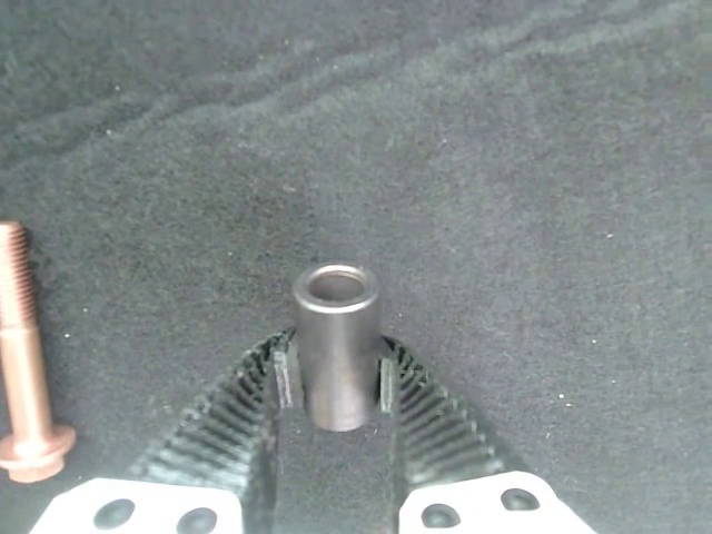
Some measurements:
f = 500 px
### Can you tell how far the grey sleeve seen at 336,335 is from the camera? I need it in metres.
0.105

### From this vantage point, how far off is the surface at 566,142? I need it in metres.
0.126

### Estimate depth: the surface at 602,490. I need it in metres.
0.161

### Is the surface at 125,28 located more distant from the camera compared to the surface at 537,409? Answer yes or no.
no

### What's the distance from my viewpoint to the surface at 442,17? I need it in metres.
0.118

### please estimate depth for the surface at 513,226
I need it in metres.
0.134

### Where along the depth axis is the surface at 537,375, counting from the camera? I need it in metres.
0.149

